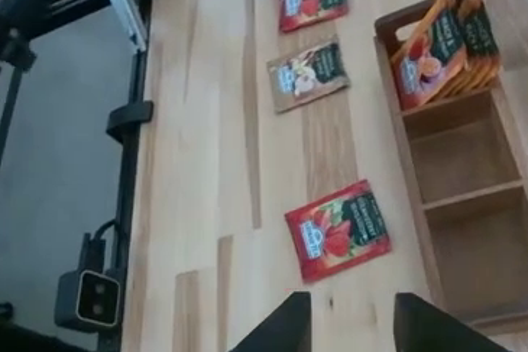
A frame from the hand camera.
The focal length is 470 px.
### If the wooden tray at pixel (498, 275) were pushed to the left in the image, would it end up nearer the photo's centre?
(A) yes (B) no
(A) yes

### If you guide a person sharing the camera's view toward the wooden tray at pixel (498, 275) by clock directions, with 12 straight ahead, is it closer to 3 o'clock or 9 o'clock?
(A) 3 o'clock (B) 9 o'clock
(A) 3 o'clock

